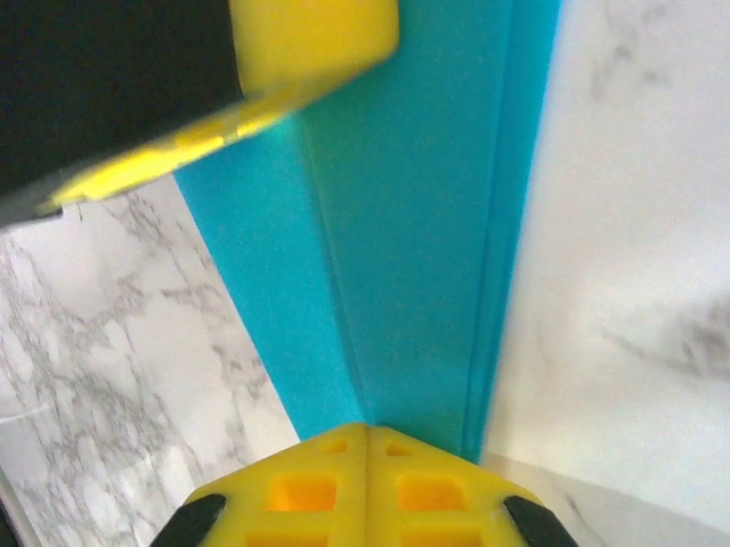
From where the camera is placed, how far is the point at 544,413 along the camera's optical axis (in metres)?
0.074

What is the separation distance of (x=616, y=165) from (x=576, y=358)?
0.029 m

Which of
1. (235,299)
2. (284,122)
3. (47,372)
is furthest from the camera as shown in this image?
(47,372)

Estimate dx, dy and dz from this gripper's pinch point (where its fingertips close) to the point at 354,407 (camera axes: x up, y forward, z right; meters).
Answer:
(0.008, 0.004, -0.003)

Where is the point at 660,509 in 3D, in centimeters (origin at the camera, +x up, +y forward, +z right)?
(-3.4, 6.5, 4.3)

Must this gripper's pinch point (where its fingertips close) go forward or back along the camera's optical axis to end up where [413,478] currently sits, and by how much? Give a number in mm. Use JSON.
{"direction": "back", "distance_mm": 23}

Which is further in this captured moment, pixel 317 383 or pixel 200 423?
pixel 200 423

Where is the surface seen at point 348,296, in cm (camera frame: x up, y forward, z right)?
(-0.4, 9.3, -0.3)

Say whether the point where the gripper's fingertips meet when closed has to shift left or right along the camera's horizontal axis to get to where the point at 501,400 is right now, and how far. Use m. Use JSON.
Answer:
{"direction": "right", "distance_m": 0.023}

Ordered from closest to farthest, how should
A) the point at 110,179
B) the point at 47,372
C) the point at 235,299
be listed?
1. the point at 110,179
2. the point at 235,299
3. the point at 47,372

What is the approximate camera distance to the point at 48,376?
0.205 meters

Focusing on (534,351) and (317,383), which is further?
(317,383)

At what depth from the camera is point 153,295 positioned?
142 mm

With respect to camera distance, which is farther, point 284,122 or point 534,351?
point 284,122

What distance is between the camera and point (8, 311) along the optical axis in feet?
0.748

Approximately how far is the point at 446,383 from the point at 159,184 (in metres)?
0.103

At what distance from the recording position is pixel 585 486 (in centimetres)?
7.1

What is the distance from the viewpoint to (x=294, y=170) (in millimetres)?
97

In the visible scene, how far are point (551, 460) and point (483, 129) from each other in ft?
0.183

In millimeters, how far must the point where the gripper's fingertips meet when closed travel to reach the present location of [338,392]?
14

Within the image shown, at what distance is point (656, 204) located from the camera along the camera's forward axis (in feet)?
0.201

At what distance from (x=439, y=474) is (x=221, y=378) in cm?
7.5

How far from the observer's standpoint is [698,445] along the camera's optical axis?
0.202ft

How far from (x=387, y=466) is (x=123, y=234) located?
12.2 cm

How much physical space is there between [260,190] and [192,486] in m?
0.099

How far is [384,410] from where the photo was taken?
3.61 inches

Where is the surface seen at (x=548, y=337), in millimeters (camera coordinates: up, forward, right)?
(-10, 72, 29)
